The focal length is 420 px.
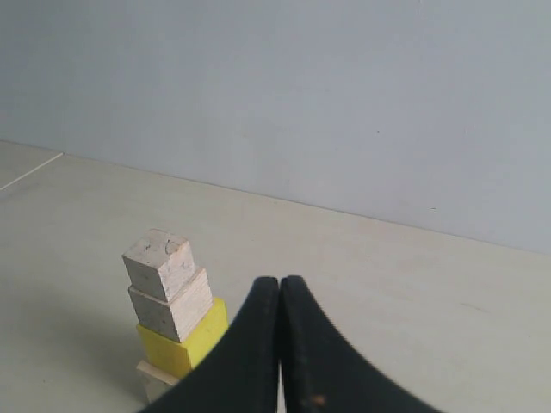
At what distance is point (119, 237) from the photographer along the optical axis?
2.438 ft

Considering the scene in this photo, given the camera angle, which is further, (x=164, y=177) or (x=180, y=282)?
(x=164, y=177)

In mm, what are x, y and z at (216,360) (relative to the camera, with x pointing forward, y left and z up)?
(76, 10, -30)

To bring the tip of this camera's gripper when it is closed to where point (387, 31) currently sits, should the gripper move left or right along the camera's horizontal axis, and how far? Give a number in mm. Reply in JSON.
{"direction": "right", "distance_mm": 146}

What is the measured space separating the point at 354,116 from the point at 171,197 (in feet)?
1.302

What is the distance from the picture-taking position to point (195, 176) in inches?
34.69

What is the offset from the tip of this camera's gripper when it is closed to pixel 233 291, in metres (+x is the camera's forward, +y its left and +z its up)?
(0.493, 0.061, -0.112)

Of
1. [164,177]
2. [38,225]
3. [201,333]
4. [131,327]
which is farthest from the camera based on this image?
[164,177]

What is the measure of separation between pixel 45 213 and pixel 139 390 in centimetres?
46.8

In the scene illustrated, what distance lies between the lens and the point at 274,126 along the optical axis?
72.2 centimetres

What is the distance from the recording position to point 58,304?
2.039 feet

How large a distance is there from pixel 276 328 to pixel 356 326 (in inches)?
19.07

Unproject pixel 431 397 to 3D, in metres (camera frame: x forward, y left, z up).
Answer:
(0.462, -0.169, -0.224)

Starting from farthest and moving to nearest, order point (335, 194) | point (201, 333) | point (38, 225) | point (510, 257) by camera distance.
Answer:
point (38, 225) → point (335, 194) → point (510, 257) → point (201, 333)

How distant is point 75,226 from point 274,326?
777mm

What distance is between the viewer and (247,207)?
0.786 meters

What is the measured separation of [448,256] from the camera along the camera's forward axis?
2.101 ft

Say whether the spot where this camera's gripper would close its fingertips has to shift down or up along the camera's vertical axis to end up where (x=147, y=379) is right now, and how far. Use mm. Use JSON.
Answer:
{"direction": "down", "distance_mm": 159}

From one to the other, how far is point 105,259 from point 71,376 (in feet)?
0.693

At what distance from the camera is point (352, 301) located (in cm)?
58.1

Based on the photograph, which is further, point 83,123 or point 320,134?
point 83,123

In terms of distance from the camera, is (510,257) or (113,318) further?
(510,257)

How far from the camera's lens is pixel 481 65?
0.530 meters

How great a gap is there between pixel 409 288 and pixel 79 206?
0.626 m

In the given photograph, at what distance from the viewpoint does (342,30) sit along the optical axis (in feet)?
1.913

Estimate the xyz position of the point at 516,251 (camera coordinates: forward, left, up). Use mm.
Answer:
(638, -360, -92)

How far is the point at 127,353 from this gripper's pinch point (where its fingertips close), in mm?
492
